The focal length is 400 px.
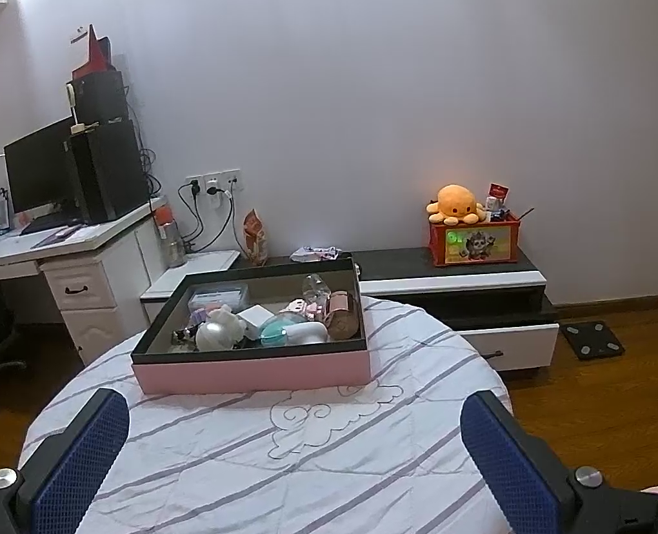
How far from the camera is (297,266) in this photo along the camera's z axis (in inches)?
24.77

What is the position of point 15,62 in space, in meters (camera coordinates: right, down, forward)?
(-1.588, -1.098, 1.375)

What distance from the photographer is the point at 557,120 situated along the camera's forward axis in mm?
1353

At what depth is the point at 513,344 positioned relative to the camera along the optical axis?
1265 millimetres

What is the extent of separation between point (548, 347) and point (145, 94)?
1.864 metres

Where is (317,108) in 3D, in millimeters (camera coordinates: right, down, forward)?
(-34, -605, 1433)

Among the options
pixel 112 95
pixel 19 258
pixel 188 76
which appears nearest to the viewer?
pixel 19 258

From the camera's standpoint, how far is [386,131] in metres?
1.451

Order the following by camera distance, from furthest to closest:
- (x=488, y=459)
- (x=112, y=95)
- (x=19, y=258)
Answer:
(x=112, y=95)
(x=19, y=258)
(x=488, y=459)

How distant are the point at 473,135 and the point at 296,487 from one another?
144.6 centimetres

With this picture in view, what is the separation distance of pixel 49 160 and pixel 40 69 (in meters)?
0.528

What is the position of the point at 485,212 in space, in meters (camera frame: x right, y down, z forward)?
(0.591, -0.206, 1.411)

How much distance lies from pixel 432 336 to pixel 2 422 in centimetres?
190.9

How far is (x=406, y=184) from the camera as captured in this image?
1522mm

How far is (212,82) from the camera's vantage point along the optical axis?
4.629ft

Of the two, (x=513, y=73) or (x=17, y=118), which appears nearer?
(x=513, y=73)

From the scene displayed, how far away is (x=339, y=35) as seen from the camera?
4.310ft

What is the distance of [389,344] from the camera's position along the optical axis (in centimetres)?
48.9

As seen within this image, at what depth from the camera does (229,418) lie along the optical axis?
39.5 centimetres

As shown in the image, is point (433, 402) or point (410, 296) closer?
point (433, 402)

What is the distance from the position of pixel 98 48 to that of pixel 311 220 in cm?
113.2

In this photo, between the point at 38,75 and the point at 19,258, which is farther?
the point at 38,75

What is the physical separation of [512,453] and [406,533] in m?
0.233
